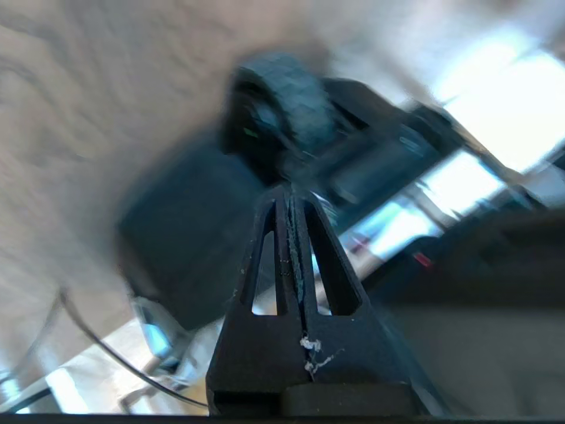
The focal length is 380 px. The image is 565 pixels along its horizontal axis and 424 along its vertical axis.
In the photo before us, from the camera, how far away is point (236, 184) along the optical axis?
43.9cm

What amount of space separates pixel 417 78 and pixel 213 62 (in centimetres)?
71.3

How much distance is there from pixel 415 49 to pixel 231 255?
25.43 inches

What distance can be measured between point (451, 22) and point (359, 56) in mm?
312

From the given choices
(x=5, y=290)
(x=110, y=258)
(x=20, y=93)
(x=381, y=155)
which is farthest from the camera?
(x=110, y=258)

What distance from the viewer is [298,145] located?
407 millimetres

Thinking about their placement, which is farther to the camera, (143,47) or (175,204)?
(175,204)

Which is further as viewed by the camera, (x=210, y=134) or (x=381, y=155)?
(x=210, y=134)

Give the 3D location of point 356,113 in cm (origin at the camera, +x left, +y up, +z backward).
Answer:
(-9.3, 12.6, -49.6)

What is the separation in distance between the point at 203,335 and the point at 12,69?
0.299 metres

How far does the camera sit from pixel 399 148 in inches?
16.13

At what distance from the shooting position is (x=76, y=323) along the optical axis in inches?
29.43

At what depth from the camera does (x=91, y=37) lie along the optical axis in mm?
302

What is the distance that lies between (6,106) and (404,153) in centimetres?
37.0

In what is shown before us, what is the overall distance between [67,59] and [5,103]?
6.2 centimetres

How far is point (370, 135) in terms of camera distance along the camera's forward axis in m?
0.415

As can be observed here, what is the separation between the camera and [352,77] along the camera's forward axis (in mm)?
716

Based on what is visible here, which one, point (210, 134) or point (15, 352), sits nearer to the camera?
point (210, 134)

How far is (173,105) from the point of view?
43.8 cm

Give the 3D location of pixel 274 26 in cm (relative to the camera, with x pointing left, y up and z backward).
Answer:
(1.0, 21.8, -45.1)

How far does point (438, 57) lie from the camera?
0.959 meters

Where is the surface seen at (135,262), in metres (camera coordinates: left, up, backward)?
(0.193, -0.066, -0.482)

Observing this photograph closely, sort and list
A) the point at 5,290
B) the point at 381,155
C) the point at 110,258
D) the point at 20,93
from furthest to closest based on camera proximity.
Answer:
the point at 110,258, the point at 5,290, the point at 381,155, the point at 20,93
